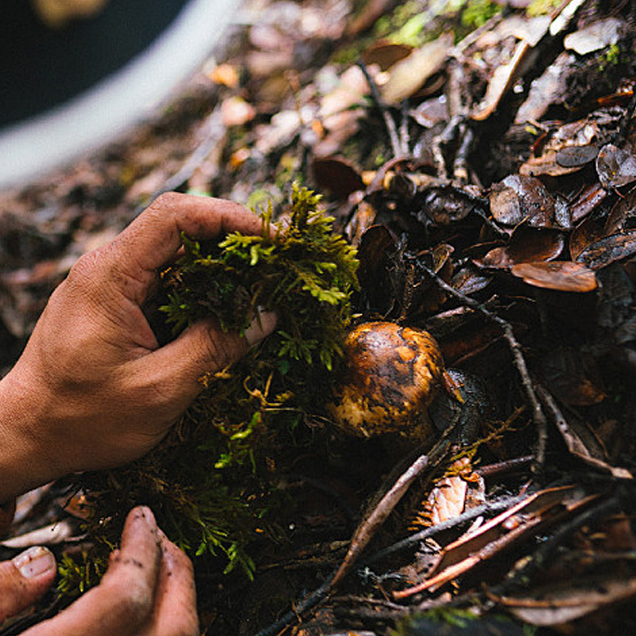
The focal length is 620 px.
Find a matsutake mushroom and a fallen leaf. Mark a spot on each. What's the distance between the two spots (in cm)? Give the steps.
Matsutake mushroom: at (387, 381), depth ~ 32.4 cm
Fallen leaf: at (557, 276), depth ~ 31.6 cm
Difference across the image ~ 10.2 cm
Depth difference = 32.4 - 31.6 = 0.8 cm
Total distance = sqrt(difference across the image**2 + depth difference**2) = sqrt(10.2**2 + 0.8**2) = 10.2 cm
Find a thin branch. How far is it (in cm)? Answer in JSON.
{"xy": [517, 360], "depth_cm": 32.8}
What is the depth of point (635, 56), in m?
0.431
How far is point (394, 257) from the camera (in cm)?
37.0
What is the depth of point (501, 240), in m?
0.366
